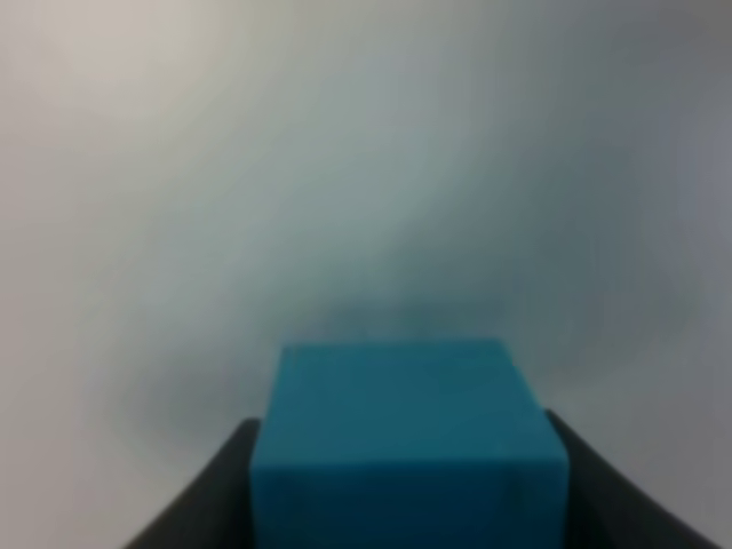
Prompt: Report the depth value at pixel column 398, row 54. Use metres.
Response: It's 0.126 metres away.

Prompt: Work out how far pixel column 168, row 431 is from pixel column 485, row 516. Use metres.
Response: Looks like 0.083 metres.

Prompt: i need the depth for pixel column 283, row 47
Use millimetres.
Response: Around 124 millimetres.

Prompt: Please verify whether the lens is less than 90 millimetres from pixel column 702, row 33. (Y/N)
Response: N

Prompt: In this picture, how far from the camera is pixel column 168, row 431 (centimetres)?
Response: It's roughly 15.1 centimetres from the lens.

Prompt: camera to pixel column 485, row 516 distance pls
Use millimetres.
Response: Around 93 millimetres.

